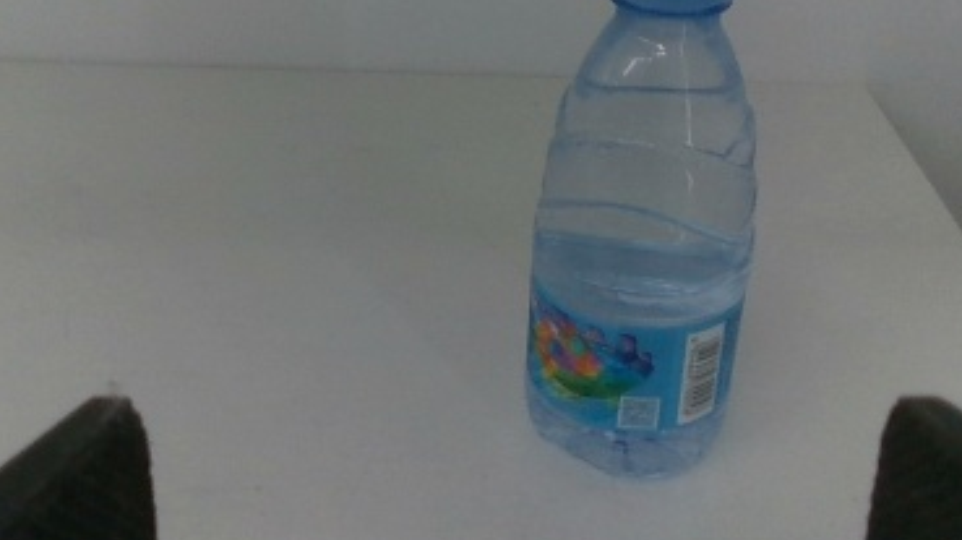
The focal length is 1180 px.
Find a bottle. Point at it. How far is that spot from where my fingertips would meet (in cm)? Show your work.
Where the fingertips would meet: pixel (515, 485), depth ≈ 11.9 cm
Bottle: pixel (650, 183), depth ≈ 32.4 cm
Ahead = object depth - fingertip depth = 32.4 - 11.9 = 20.5 cm
Right of the fingertips ≈ 4.8 cm
Down from the fingertips ≈ -2.8 cm
Total distance = √(ahead² + right² + down²) = √(20.5² + 4.8² + (-2.8)²) = 21.2 cm
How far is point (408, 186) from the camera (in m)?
0.54
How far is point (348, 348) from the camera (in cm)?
43.5
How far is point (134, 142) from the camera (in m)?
0.57
